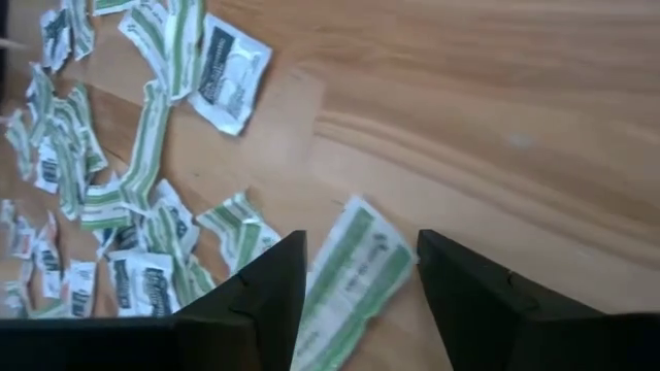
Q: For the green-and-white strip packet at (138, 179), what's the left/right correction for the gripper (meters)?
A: left by 0.135 m
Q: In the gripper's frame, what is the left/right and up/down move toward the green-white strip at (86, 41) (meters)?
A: left by 0.219 m; up by 0.071 m
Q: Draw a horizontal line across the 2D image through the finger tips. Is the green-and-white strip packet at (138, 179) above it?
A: yes
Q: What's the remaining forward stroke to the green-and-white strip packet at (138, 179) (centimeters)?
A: 10.0 cm
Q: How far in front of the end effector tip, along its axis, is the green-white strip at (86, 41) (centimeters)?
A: 20.3 cm
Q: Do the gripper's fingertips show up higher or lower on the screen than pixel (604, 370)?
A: higher
